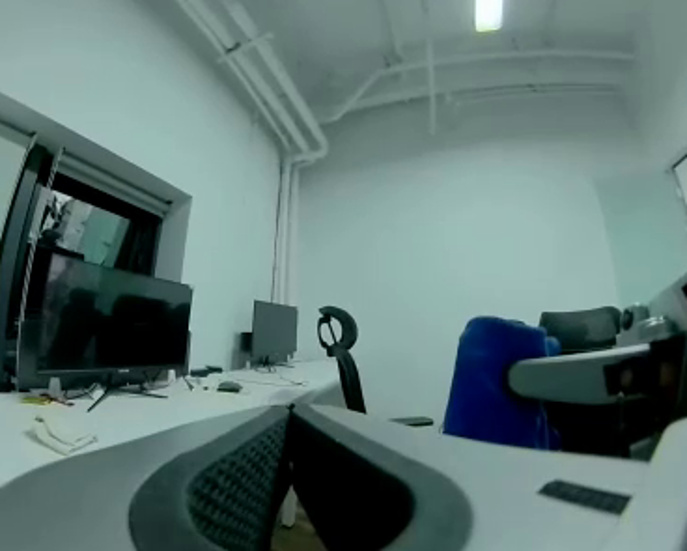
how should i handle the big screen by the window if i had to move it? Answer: hold it by the frame, don't press the panel
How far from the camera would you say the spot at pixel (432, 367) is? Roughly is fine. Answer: around 8 ft
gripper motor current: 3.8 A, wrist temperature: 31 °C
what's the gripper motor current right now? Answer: the gripper motor current is 3.8 A.
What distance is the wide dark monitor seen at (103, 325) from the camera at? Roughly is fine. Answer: around 2 ft
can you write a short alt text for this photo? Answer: a plain white office room with desks, screens and chairs, seen past a gripper in the foreground.
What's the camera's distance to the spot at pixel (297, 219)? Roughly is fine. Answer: around 9 ft
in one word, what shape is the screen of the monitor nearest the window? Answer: rectangular
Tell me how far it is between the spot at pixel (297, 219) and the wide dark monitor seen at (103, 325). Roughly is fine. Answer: around 7 ft
